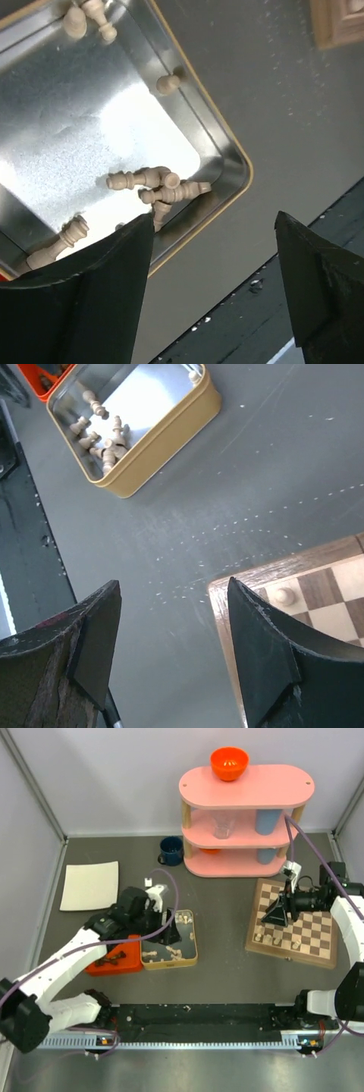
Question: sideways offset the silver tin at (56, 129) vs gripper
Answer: left: 121 millimeters

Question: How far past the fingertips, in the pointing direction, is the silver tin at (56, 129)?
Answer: 94 millimeters

